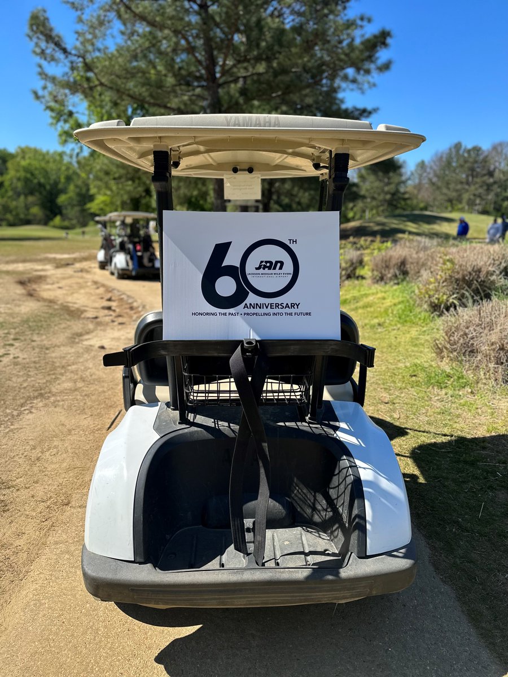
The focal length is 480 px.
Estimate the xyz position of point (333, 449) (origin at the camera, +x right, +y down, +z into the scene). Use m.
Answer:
(0.35, 0.50, 2.13)

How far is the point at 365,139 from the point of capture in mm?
1930

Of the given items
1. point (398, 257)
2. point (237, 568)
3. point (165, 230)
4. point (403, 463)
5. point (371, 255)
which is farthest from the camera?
point (371, 255)

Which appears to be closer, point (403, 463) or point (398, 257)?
point (403, 463)

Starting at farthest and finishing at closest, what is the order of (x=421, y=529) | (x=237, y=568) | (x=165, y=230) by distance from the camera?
(x=421, y=529) > (x=165, y=230) > (x=237, y=568)

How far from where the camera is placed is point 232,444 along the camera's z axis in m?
2.18

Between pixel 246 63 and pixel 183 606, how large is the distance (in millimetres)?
13476

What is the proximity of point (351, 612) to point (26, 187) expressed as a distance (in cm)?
8430

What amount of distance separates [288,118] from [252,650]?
211 centimetres

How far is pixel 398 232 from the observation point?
24.1 meters

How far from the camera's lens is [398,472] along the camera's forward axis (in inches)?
79.3

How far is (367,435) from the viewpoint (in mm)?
2193

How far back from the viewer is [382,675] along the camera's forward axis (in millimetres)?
1789

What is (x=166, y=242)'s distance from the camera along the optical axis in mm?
2039

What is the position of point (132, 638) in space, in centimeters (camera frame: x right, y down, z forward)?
(-50, 124, 196)

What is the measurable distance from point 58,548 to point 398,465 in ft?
5.93

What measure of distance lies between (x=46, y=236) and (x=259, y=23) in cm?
3718

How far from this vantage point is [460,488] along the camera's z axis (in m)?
3.03

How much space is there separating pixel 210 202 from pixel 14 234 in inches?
1158

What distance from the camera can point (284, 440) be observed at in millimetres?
2213

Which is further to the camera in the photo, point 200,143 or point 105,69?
point 105,69

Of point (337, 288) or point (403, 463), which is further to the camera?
point (403, 463)

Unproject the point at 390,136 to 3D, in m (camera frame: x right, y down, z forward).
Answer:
(0.55, -0.81, 1.91)
